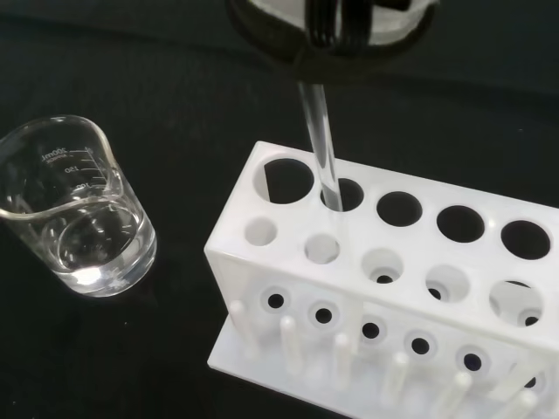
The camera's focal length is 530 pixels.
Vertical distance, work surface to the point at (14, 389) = 0 mm
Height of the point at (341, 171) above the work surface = 88 mm
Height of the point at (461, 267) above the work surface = 87 mm
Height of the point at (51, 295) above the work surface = 0 mm
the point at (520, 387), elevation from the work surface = 33 mm
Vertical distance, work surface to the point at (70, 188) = 41 mm
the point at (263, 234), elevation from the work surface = 80 mm
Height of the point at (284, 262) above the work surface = 88 mm
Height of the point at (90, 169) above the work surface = 53 mm
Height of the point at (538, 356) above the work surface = 77 mm
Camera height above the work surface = 306 mm
